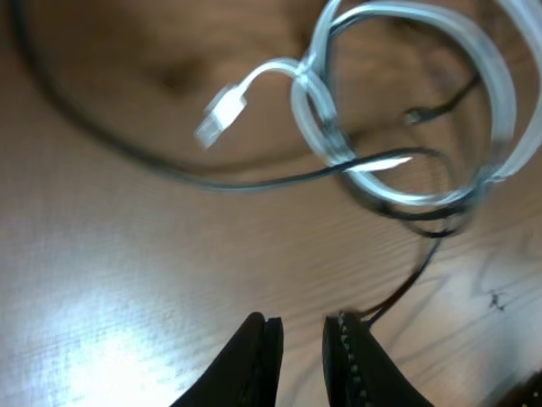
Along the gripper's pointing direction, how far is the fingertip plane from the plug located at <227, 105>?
About 14.4cm

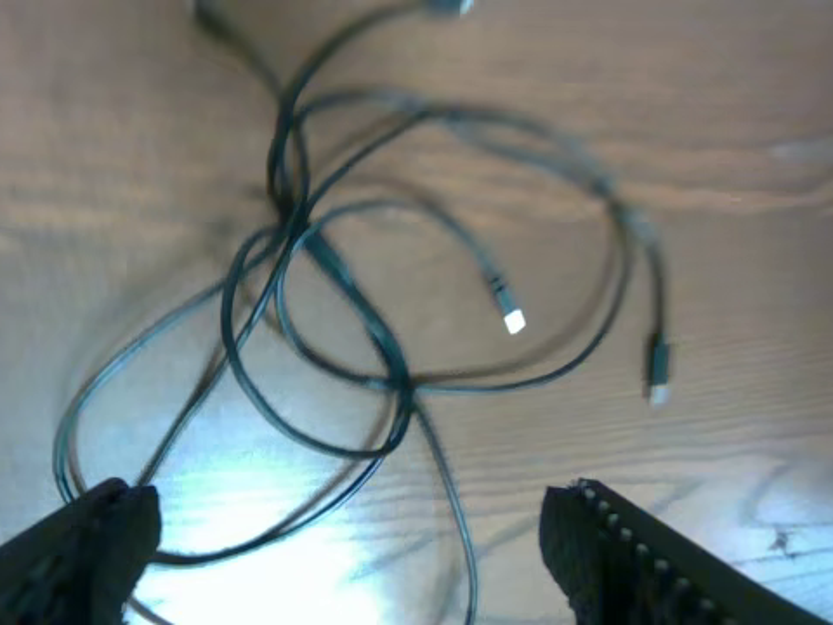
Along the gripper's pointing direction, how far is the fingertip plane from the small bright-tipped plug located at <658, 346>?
About 25.3cm

